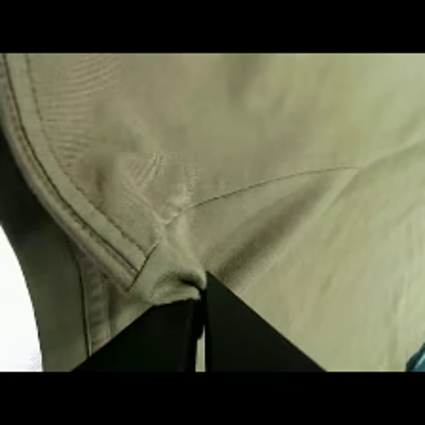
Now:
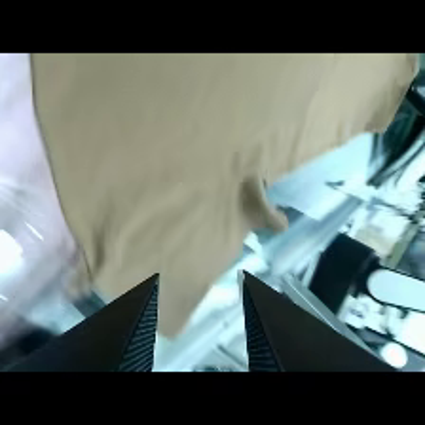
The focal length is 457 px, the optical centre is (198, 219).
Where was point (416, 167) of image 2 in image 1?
out of view
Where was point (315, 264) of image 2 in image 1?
out of view
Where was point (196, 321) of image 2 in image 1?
out of view
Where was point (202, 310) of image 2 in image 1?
out of view
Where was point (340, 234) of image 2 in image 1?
out of view
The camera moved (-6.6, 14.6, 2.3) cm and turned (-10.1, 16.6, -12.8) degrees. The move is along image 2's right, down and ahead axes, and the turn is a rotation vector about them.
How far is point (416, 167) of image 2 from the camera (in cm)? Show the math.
In image 1: out of view, so can't triangulate
Depth by eye ≈ 95.4 cm
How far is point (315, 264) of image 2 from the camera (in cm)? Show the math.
In image 1: out of view, so can't triangulate
Depth by eye ≈ 77.9 cm
